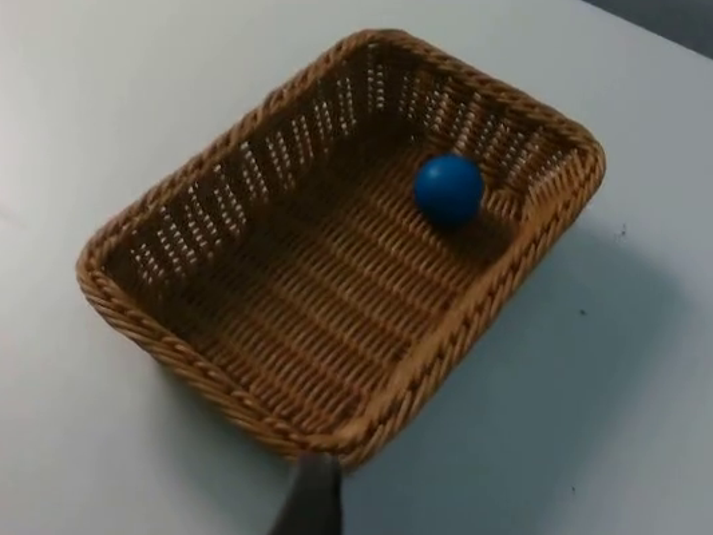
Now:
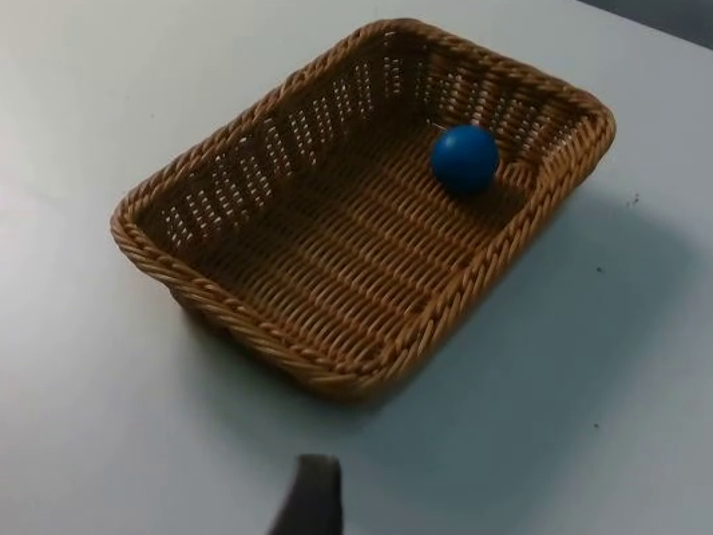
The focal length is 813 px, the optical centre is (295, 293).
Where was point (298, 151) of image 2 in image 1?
[276, 175]
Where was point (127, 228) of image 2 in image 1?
[94, 275]
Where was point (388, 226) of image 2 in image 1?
[368, 261]
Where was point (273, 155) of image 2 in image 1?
[249, 182]
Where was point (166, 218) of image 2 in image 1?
[136, 257]
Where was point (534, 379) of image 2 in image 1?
[513, 435]
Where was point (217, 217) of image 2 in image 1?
[190, 250]
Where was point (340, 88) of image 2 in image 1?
[320, 106]
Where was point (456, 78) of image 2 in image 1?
[443, 96]
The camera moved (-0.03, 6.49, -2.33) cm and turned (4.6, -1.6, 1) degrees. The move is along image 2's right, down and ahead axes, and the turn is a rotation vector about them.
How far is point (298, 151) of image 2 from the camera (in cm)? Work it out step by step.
Same point in image 1: (276, 175)
Lens distortion: small
Without the rotation = (276, 175) rotated by (-4.6, 1.6, -1) degrees = (297, 241)
Parallax in y = 241 - 151 = 90 px
Pixels from centre = 241 - 293 = -52 px
Depth = (focal length * move down - pixels from centre * move ahead) / parallax = (813 * 6.49 - (-52) * (-2.33)) / 90 = (5276.37 - 121.16) / 90 = 5155.21 / 90 = 57.3 cm
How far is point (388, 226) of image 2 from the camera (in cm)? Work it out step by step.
Same point in image 1: (368, 261)
Lens distortion: small
Without the rotation = (368, 261) rotated by (-4.6, 1.6, -1) degrees = (391, 325)
Parallax in y = 325 - 226 = 99 px
Pixels from centre = 325 - 293 = 32 px
Depth = (focal length * move down - pixels from centre * move ahead) / parallax = (813 * 6.49 - 32 * (-2.33)) / 99 = (5276.37 - (-74.56)) / 99 = 5350.93 / 99 = 54.0 cm
